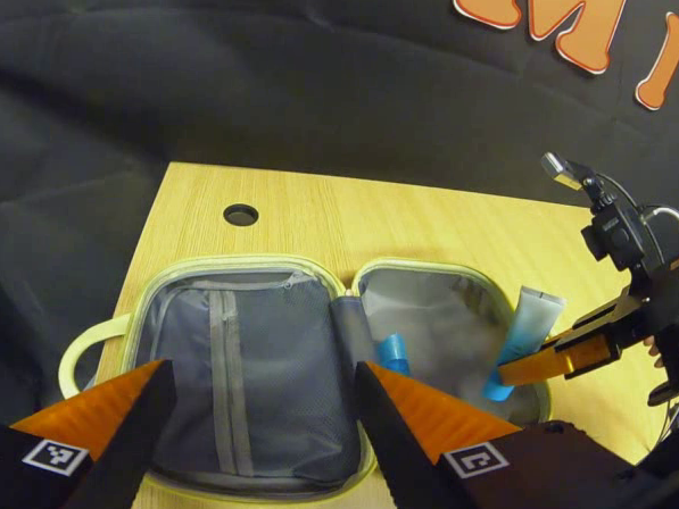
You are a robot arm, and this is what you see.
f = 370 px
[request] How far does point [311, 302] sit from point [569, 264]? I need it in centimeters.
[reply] 62.1 cm
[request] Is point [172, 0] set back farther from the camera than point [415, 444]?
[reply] Yes
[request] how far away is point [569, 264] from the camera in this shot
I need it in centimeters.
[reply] 70.6 cm
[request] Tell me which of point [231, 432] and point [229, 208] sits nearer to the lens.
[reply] Point [231, 432]
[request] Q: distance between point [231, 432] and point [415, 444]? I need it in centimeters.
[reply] 26.9 cm
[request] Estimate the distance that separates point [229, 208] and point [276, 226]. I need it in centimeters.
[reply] 9.2 cm
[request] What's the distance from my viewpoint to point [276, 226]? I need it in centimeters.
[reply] 58.5 cm
